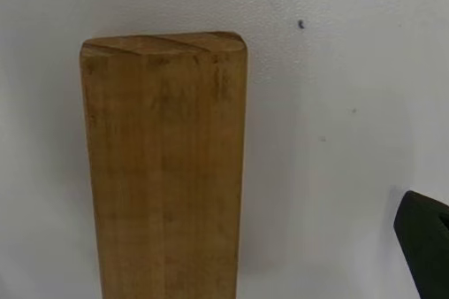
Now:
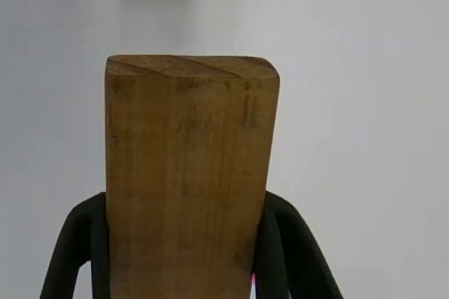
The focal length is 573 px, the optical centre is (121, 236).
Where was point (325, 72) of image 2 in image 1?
out of view
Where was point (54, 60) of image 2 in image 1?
out of view
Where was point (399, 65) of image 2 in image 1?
out of view
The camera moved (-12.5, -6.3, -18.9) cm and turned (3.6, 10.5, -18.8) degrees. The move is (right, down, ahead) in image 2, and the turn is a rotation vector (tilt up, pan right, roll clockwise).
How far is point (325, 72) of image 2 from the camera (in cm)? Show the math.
Match in image 1: out of view, so can't triangulate
Depth ≈ 30.3 cm
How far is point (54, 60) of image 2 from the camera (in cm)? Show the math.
Match in image 1: out of view, so can't triangulate
Depth ≈ 29.8 cm
